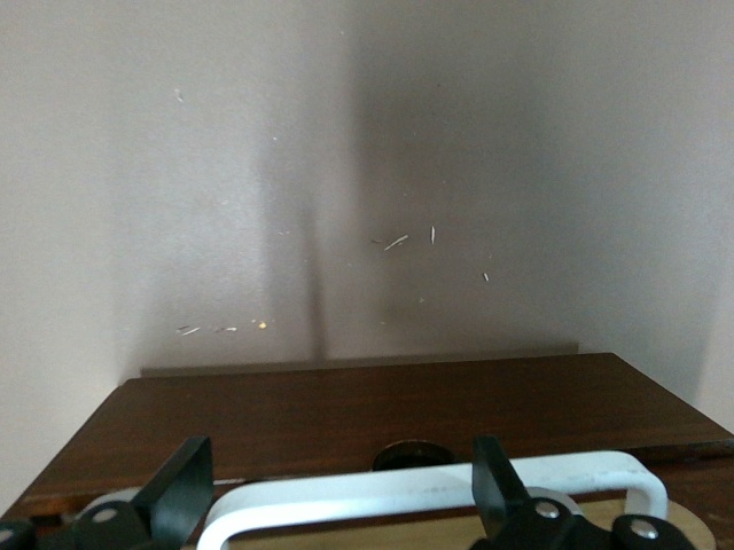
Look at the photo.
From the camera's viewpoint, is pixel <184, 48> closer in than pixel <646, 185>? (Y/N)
Y
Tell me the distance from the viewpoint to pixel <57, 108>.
approximately 23.7 cm
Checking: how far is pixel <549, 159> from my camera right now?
approximately 27.8 cm
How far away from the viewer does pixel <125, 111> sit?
approximately 24.2 cm
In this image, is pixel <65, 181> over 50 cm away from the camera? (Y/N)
N
